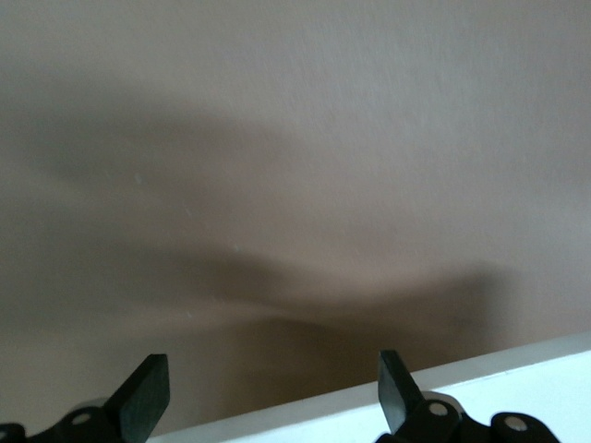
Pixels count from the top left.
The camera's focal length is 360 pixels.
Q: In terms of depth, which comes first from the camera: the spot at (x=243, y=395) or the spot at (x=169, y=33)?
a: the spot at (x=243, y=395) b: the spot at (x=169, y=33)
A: b
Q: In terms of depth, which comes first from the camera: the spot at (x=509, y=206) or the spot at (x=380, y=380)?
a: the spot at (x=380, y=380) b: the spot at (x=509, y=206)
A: a
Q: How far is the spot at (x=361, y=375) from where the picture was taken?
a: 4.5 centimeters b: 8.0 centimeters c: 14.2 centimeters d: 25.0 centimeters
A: d
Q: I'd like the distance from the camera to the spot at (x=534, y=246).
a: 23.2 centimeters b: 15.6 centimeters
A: a
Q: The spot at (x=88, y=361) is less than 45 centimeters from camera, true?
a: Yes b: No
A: a
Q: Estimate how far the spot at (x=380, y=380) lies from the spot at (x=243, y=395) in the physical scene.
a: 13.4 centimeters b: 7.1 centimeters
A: a
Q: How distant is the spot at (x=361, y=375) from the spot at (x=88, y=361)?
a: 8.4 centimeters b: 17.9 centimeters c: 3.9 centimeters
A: b
